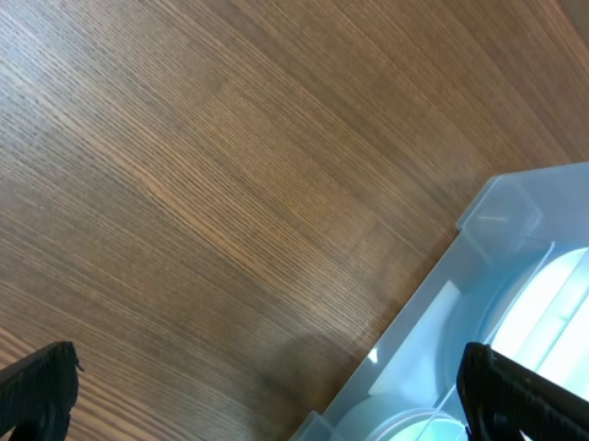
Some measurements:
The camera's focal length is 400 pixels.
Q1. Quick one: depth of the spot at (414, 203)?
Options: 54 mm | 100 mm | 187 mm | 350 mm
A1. 350 mm

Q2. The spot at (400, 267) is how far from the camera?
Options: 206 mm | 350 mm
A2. 350 mm

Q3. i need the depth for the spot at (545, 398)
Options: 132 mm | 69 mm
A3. 69 mm

